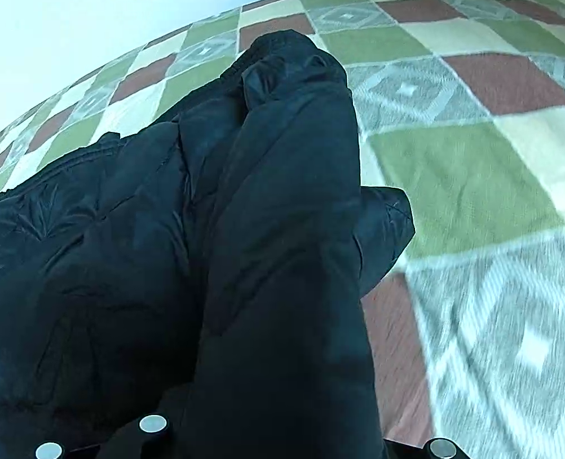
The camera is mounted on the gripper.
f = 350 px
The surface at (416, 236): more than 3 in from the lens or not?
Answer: Yes.
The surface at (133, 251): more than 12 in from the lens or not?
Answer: No.
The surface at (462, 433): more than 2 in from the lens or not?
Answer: Yes.
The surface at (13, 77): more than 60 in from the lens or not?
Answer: No.
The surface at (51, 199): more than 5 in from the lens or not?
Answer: Yes.
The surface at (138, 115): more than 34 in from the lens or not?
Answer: No.
